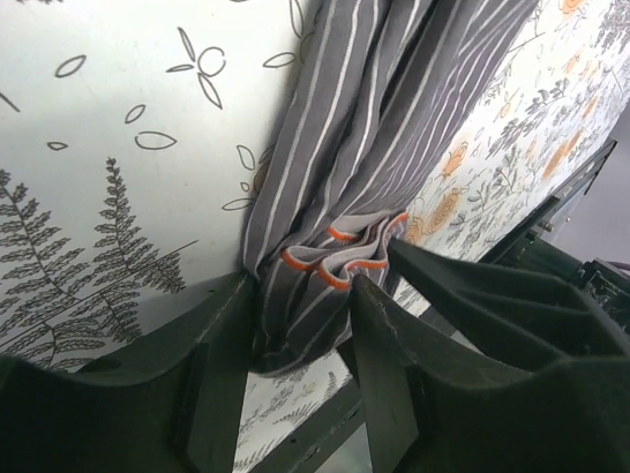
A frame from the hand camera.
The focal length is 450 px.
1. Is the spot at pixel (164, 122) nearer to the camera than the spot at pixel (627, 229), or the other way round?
the spot at pixel (164, 122)
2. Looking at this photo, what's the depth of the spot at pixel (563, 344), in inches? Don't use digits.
seven inches
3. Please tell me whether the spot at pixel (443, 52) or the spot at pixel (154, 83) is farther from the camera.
the spot at pixel (443, 52)
